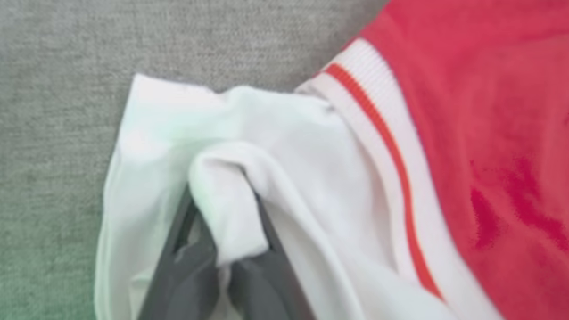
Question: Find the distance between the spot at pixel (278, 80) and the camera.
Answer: about 11.7 centimetres

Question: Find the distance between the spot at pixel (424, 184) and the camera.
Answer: about 11.4 centimetres

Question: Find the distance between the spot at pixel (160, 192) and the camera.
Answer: about 9.0 centimetres

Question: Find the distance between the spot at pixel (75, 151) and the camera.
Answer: about 9.7 centimetres

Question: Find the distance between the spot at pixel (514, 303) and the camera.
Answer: about 11.7 centimetres

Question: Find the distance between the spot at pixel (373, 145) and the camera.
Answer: about 11.0 centimetres

